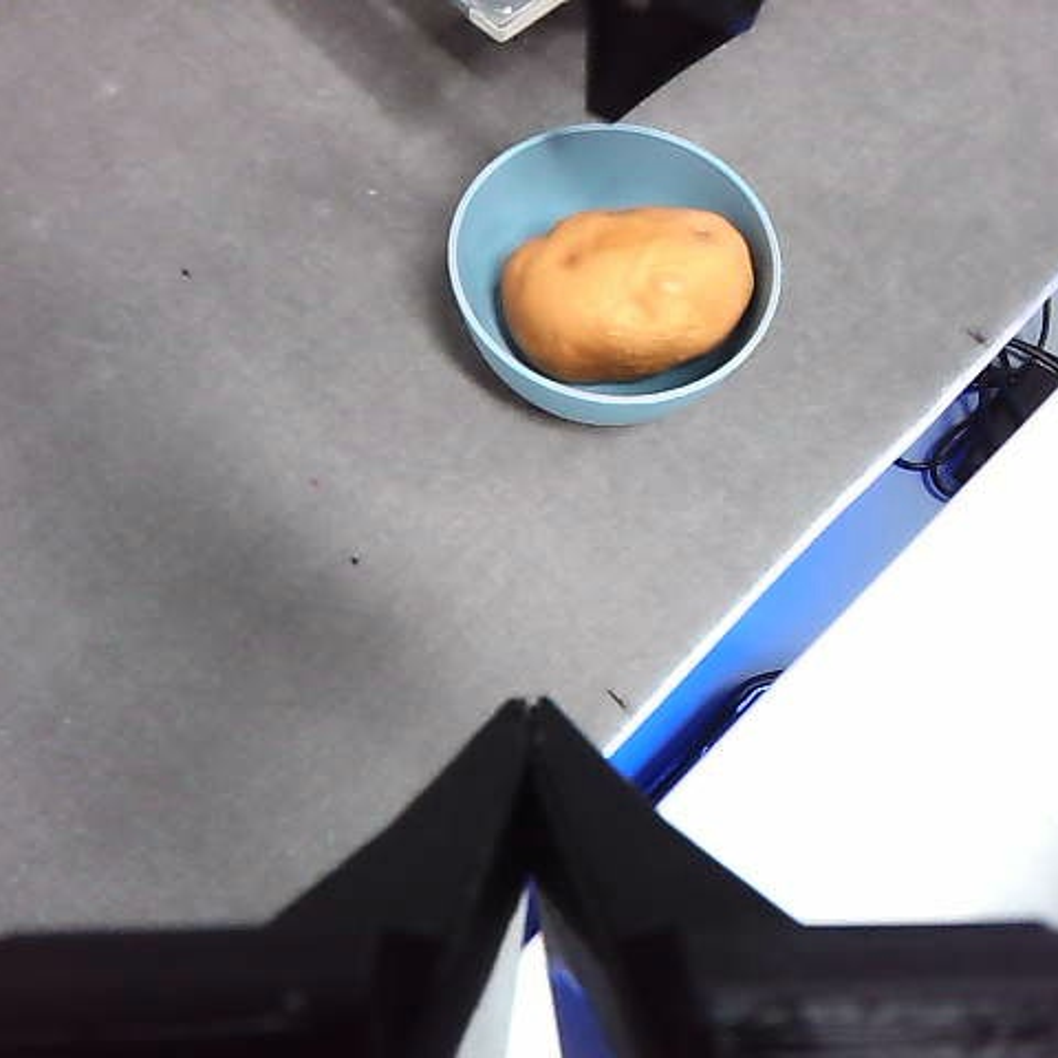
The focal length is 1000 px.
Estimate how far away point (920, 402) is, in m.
0.403
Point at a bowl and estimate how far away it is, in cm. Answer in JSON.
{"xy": [488, 331], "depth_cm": 38.3}
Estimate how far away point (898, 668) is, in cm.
36.3
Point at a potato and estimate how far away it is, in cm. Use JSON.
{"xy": [627, 292], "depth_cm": 35.1}
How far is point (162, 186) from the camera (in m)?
0.426
